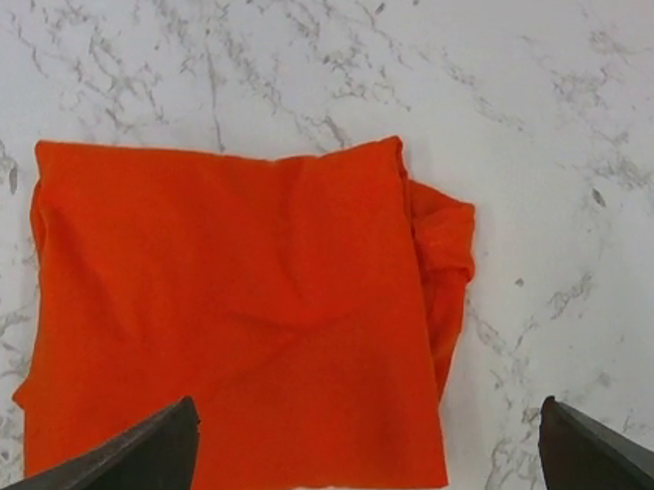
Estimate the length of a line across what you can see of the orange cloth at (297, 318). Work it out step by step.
True size ≈ 22.9 cm
Opposite edges: (40, 322), (461, 316)
Apparent size = sqrt((461 - 40)^2 + (322 - 316)^2) = 421 px
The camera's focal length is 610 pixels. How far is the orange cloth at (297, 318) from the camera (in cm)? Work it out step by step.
Distance = focal length * true size / apparent size = 610 * 22.9 / 421 = 33.2 cm
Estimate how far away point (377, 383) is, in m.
0.32
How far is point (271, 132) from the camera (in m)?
0.40
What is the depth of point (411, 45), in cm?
42.1
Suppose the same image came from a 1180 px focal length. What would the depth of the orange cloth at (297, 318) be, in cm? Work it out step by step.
Distance = focal length * true size / apparent size = 1180 * 22.9 / 421 = 64.2 cm
